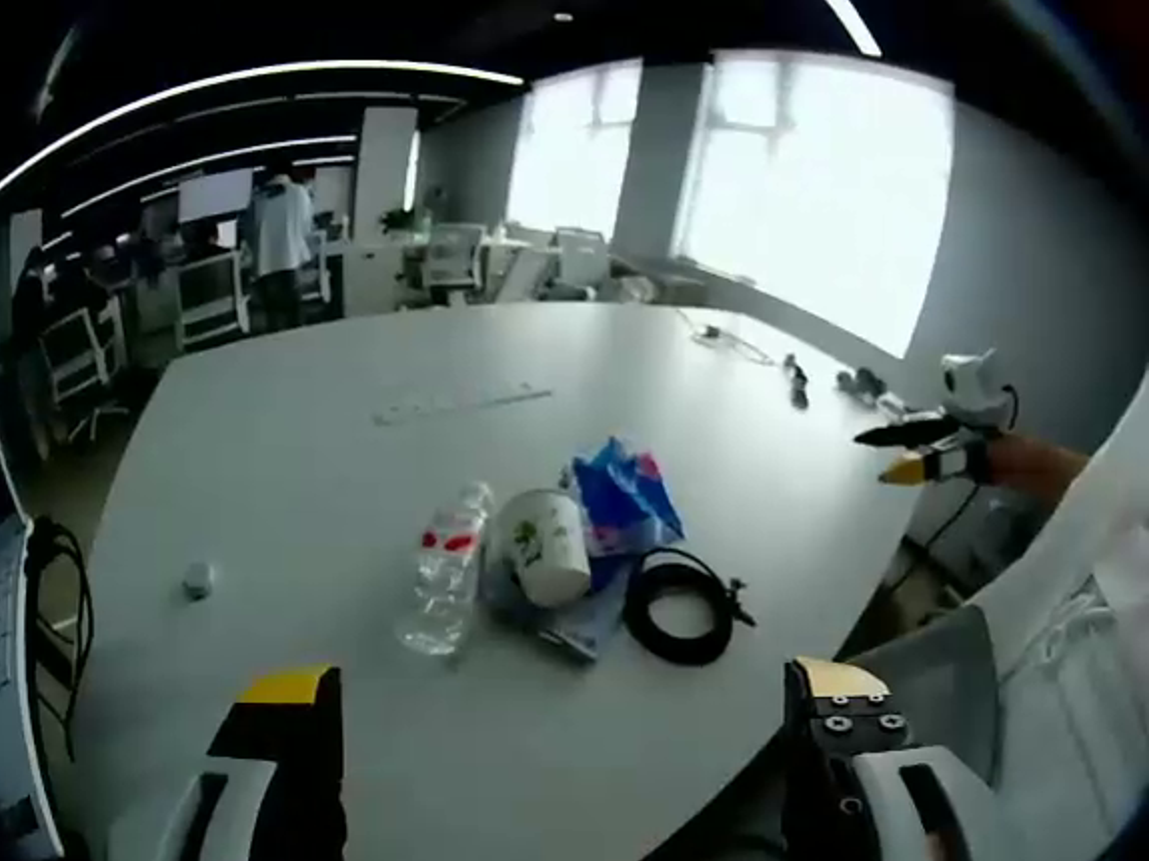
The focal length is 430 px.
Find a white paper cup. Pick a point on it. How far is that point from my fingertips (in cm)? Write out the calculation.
Where the fingertips would meet: pixel (541, 655), depth ≈ 12.4 cm
White paper cup: pixel (541, 529), depth ≈ 33.3 cm
Forward = object depth - fingertip depth = 33.3 - 12.4 = 20.9 cm
Right of the fingertips ≈ -0.4 cm
Down from the fingertips ≈ -2.0 cm
Total distance = sqrt(forward^2 + right^2 + down^2) = sqrt(20.9^2 + (-0.4)^2 + (-2.0)^2) = 21.0 cm
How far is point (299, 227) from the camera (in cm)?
193.3
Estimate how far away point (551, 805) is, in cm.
22.1
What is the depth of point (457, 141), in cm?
407.1
